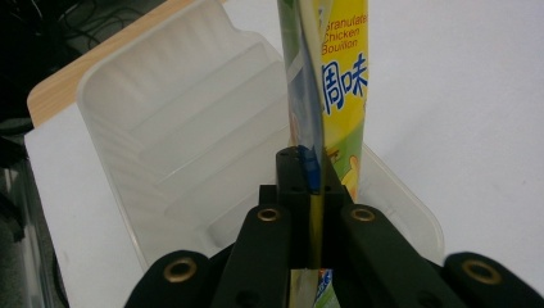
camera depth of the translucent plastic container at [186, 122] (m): 0.262
